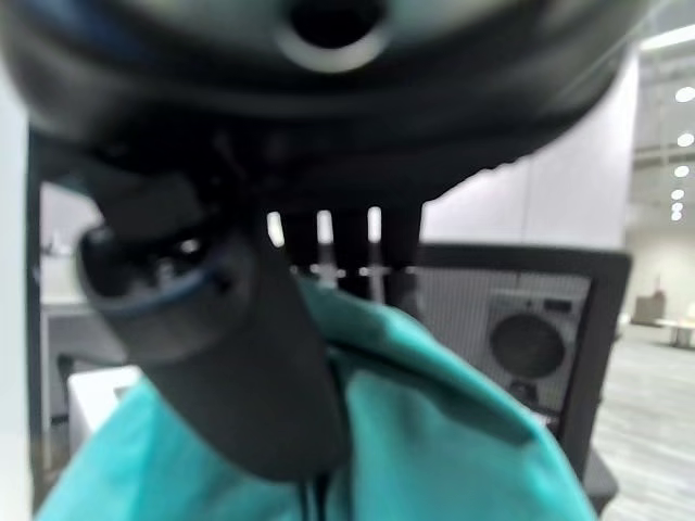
- depth at the surface at [352, 414]: 0.097 m
- measured depth of the surface at [483, 78]: 0.049 m
- farther of the surface at [181, 502] and the surface at [580, 103]: the surface at [181, 502]
- the surface at [47, 466] distance from the surface at [483, 78]: 0.395 m
- the surface at [314, 345] depth from viewpoint: 0.087 m
- dist the surface at [580, 103] to the surface at [181, 502]: 0.131 m
- depth at the surface at [47, 466]: 0.268 m
- the surface at [397, 434] distance from lens: 0.094 m
